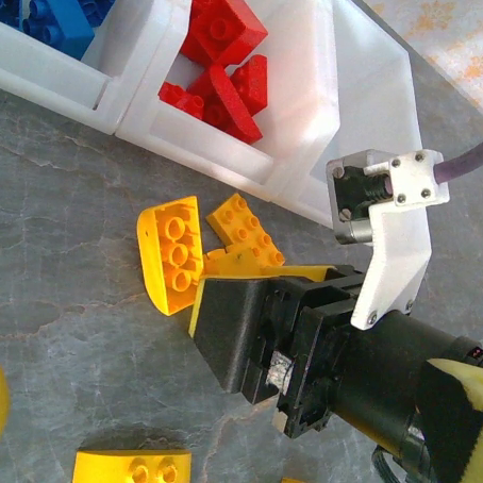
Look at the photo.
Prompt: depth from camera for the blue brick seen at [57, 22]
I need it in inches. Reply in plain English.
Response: 8.9 inches, roughly.

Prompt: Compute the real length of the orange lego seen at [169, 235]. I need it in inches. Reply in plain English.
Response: 2.4 inches.

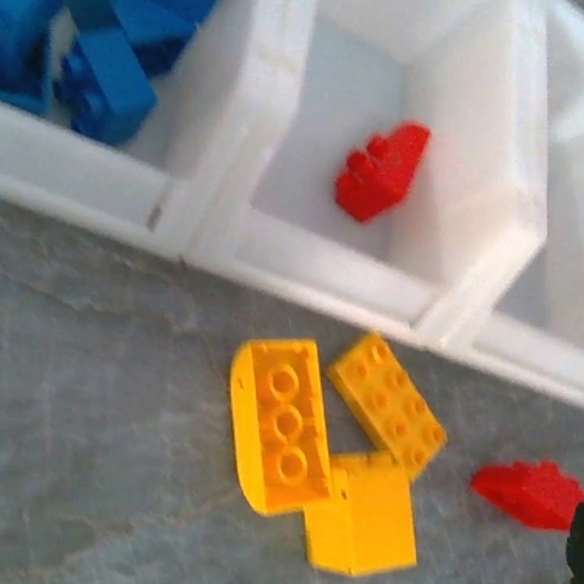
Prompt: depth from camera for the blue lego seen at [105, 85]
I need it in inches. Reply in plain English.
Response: 8.5 inches, roughly.

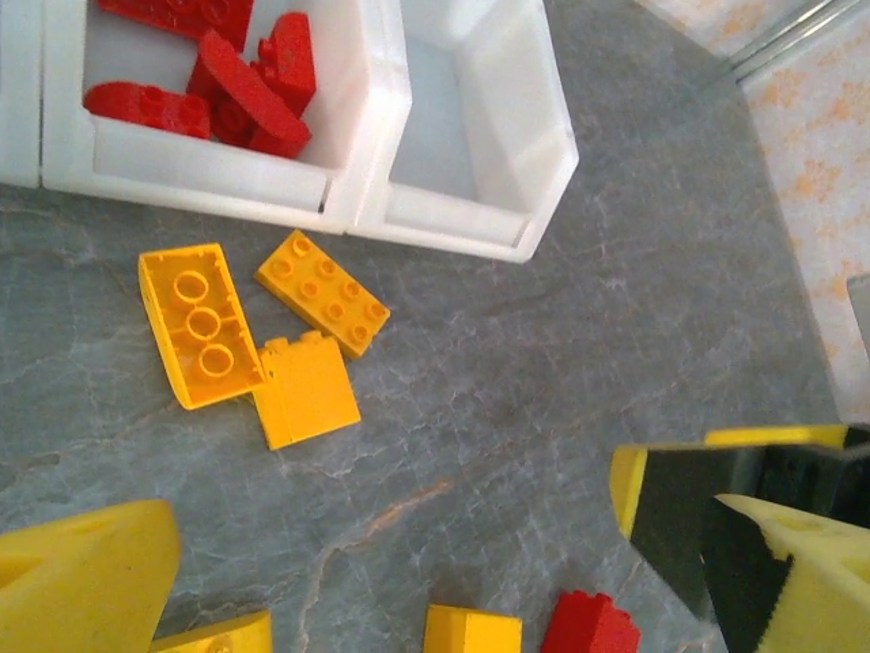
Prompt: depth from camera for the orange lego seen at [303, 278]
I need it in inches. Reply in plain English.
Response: 10.2 inches, roughly.

